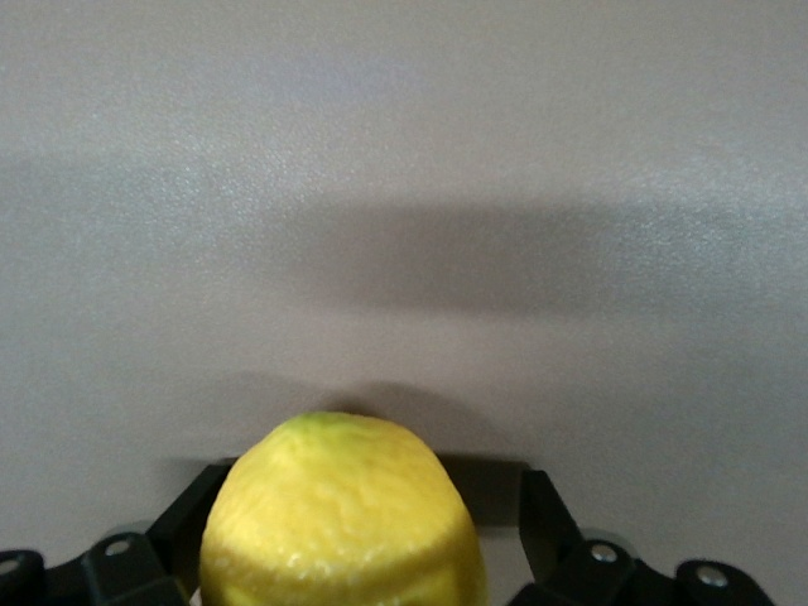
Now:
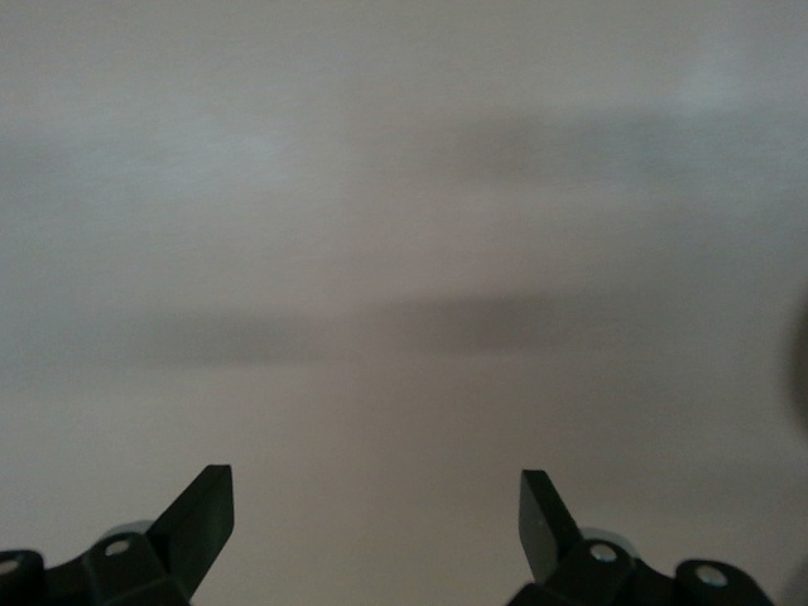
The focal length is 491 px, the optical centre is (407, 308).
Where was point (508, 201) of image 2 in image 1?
out of view
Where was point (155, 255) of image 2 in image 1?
[202, 157]
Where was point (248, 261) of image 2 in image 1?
[395, 192]
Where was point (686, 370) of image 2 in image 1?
out of view
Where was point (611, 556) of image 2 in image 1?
on the gripper
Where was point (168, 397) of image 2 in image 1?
[173, 463]
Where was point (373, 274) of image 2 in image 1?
[648, 248]
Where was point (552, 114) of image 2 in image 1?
out of view
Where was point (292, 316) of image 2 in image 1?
[465, 319]
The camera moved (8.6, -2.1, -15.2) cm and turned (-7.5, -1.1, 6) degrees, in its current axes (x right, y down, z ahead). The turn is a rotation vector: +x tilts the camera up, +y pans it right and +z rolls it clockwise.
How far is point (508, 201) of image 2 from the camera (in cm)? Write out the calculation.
Same point in image 1: out of view, so can't triangulate
Depth by eye ≈ 27.0 cm
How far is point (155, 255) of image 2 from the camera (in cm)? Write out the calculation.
Same point in image 1: (202, 157)
Lens distortion: small
Corrected for the turn = (202, 157) rotated by (7.5, 1.1, -6) degrees = (185, 108)
Shift in y = 108 - 255 = -147 px
Pixels from centre = 108 - 308 = -200 px
Depth = (focal length × move down - pixels from centre × move ahead) / shift = (491 × (-2.1) - (-200) × (-15.2)) / (-147) = (-1031.1 - 3040) / (-147) = -4071.1 / (-147) = 27.7 cm
